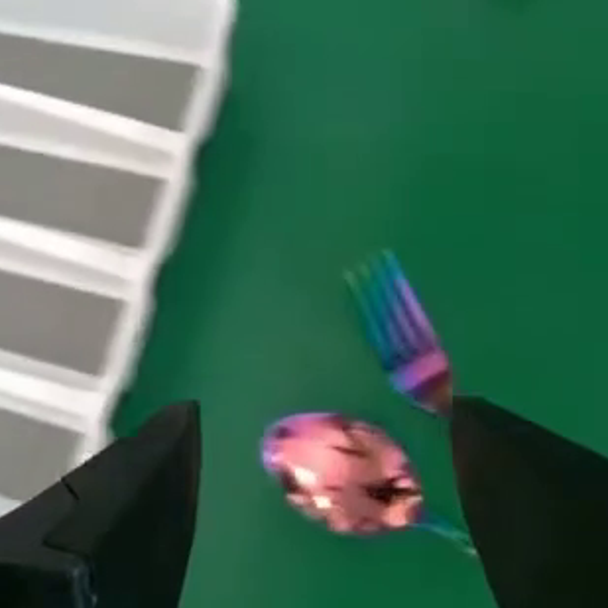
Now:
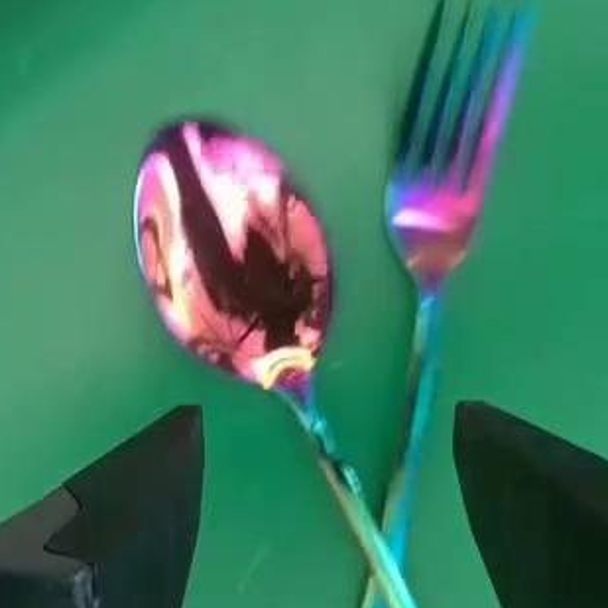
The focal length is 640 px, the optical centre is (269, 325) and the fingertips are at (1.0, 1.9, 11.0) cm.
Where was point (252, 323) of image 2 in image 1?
[378, 497]
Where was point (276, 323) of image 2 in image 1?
[389, 490]
